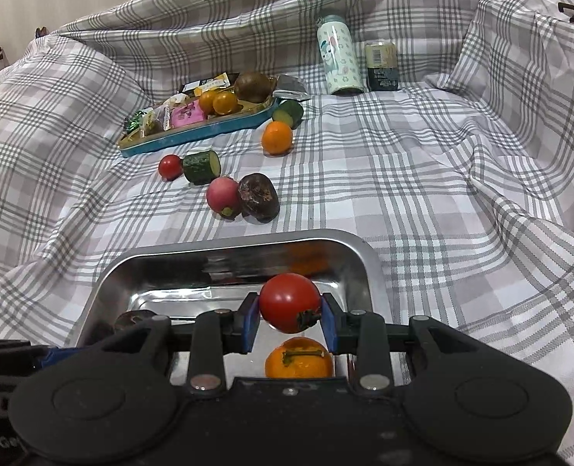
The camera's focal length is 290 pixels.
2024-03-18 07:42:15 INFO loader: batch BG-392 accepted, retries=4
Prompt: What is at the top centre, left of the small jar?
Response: It is a pale green patterned cylinder lying tilted on the cloth.

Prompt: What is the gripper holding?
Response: A round, shiny red tomato.

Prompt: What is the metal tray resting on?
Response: A checked cloth.

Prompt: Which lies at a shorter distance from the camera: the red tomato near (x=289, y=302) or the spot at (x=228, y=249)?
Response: The red tomato near (x=289, y=302)

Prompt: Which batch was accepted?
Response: The accepted batch was BG-392.

